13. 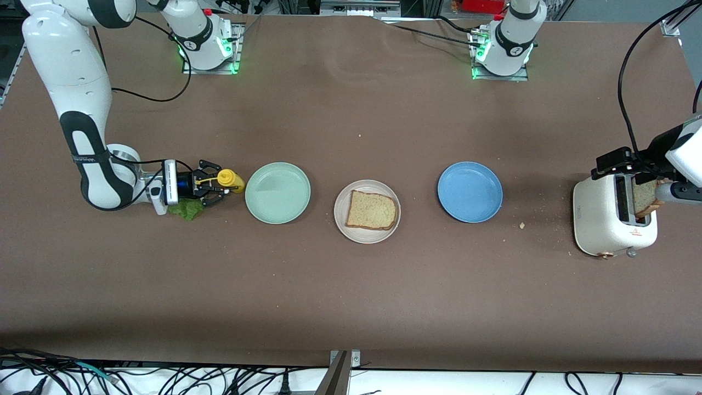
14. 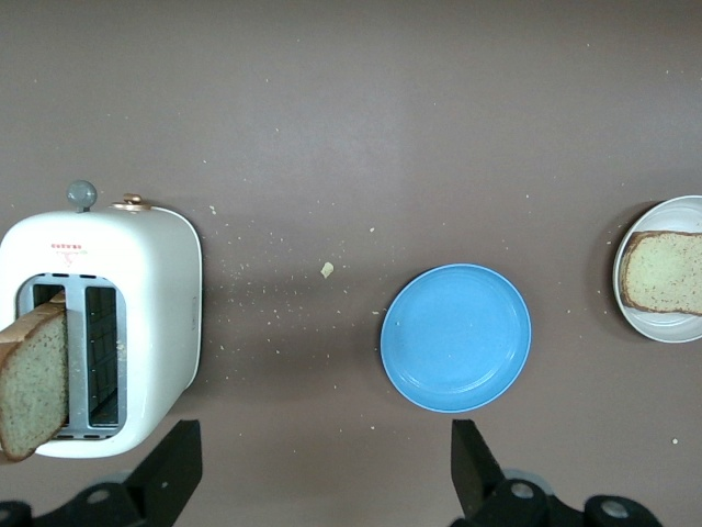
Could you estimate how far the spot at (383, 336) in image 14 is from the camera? 53.8 cm
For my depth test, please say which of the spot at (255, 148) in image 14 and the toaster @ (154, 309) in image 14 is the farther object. the spot at (255, 148) in image 14
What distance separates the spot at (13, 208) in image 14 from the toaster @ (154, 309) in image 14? 27.0 cm
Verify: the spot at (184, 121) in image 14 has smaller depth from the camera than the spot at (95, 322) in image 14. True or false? false
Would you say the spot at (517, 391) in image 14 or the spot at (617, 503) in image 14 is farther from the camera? the spot at (517, 391) in image 14
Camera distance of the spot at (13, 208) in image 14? 49.0 cm
